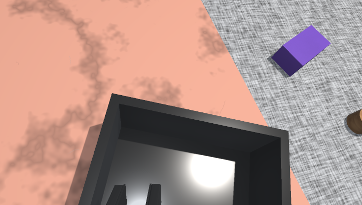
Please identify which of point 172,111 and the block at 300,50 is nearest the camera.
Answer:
Point 172,111.
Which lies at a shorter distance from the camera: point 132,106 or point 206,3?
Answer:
Point 132,106.
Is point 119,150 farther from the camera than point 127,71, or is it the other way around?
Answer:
Point 127,71.
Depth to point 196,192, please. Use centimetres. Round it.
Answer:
24 cm.
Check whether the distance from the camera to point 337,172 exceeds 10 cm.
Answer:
Yes.
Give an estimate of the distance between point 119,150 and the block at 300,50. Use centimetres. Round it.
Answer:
25 cm.
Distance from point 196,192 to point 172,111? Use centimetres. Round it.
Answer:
9 cm.
